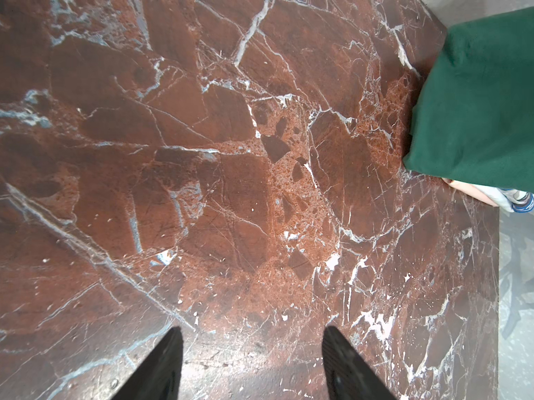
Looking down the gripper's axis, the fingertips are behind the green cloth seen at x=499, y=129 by 22.9 cm.
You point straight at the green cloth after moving 30.2 cm right and 4.0 cm up.
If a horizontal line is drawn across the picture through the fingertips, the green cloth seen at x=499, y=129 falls above it.
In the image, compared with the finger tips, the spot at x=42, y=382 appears lower.
